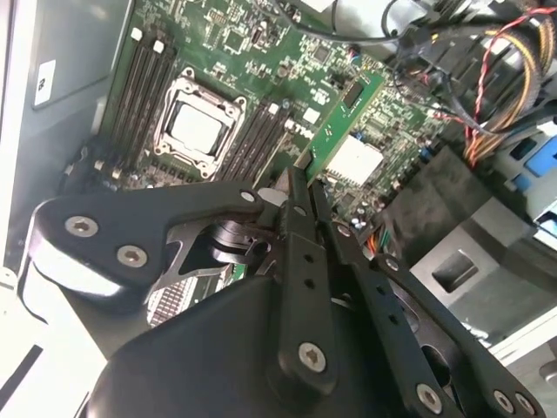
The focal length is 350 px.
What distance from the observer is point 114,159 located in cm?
37.9

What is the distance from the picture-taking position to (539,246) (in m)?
0.242

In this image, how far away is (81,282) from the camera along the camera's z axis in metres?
0.070

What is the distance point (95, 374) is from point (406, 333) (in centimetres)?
6.9

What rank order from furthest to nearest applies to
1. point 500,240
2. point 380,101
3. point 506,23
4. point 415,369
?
point 380,101
point 500,240
point 506,23
point 415,369

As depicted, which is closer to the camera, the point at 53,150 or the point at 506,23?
the point at 506,23

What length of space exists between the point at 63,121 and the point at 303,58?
0.704ft

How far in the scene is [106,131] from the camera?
36.5 cm

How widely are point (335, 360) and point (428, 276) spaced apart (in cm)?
24.0

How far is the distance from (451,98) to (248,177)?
0.211 meters

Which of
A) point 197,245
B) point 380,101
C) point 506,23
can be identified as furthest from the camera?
point 380,101

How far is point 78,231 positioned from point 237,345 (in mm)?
42

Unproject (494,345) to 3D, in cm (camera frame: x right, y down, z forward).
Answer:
(18.4, 11.8, 28.9)

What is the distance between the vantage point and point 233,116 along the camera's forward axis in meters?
0.342

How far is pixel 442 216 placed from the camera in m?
0.284

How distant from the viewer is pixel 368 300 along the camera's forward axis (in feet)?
0.295

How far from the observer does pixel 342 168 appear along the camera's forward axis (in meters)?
0.362

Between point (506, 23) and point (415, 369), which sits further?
point (506, 23)

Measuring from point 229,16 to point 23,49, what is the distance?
0.561 feet

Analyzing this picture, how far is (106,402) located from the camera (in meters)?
0.051

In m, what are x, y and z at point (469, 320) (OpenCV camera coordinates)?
(0.154, 0.092, 0.274)

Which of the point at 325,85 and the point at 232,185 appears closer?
the point at 232,185

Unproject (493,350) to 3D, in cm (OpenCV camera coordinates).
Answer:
(18.6, 12.3, 29.2)
